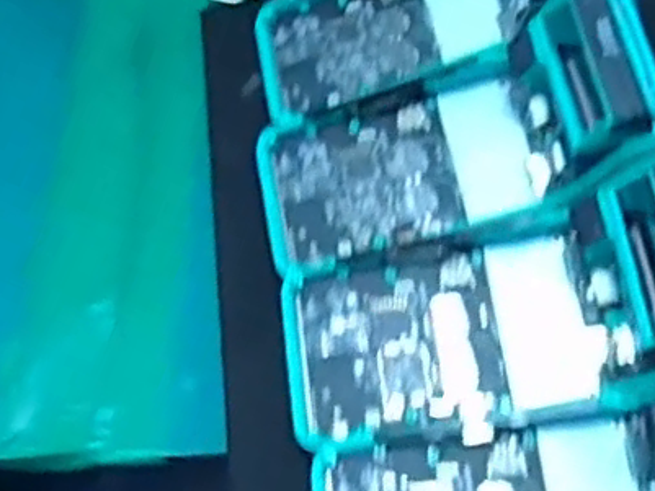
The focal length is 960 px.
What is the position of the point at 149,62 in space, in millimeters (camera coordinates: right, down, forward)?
(-92, -96, 511)

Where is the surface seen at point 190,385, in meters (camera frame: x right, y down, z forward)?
(-0.057, 0.059, 0.422)

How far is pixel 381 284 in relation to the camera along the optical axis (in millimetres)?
393

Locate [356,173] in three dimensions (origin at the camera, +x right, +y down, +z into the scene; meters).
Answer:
(0.013, -0.032, 0.423)

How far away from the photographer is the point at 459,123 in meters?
0.532

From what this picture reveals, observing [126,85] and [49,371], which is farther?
[126,85]

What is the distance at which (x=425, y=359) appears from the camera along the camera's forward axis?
1.242 feet

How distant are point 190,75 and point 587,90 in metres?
0.221

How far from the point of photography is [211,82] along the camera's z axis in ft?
1.591

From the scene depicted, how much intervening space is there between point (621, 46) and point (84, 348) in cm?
25.9

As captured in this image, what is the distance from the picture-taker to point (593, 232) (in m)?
0.359

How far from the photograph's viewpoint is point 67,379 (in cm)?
42.7

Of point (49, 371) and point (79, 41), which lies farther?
point (79, 41)

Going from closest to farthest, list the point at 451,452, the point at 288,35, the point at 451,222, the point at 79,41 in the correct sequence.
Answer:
the point at 451,452 → the point at 451,222 → the point at 288,35 → the point at 79,41

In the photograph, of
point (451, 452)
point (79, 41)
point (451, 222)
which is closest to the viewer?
point (451, 452)

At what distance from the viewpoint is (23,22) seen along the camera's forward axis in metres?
0.537

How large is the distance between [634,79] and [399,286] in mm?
124

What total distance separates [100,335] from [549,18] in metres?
0.235

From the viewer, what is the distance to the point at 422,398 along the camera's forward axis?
373 millimetres

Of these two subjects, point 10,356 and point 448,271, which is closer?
point 448,271

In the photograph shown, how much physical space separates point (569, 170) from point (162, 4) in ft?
0.863

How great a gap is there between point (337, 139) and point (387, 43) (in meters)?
0.058

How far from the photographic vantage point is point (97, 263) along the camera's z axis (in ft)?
1.477
